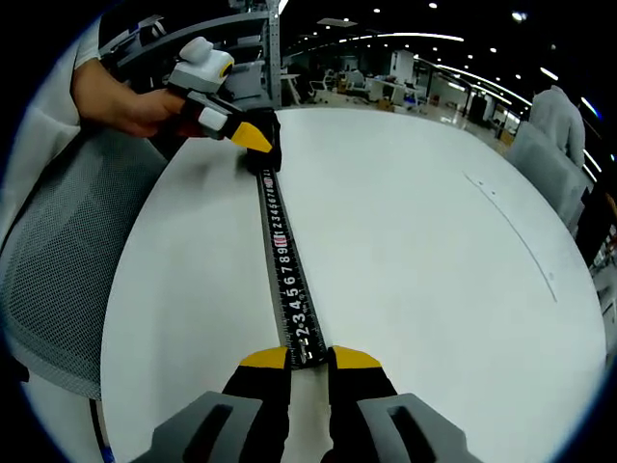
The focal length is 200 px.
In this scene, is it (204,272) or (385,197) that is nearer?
(204,272)

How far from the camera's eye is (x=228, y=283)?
15.1 centimetres

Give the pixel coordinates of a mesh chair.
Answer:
(68,260)

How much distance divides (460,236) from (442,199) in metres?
0.070

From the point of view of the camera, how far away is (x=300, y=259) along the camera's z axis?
16.8 centimetres

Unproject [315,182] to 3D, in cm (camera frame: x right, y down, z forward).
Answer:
(0.6, -7.8, 25.1)

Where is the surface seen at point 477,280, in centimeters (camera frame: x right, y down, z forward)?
(16.2, 3.5, 14.8)

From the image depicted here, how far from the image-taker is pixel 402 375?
10.7 cm

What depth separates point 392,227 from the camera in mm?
192

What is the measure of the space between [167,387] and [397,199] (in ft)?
0.964

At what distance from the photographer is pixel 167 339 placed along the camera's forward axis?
0.117 metres

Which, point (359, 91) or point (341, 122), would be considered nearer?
point (341, 122)

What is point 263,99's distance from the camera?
1.004 metres

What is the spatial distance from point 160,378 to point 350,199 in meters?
0.255

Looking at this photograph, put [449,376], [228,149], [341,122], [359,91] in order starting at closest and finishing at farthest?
[449,376] → [228,149] → [341,122] → [359,91]

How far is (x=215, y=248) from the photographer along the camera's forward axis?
173mm

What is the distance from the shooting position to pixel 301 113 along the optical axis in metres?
0.514

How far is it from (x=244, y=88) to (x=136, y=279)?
1.398m
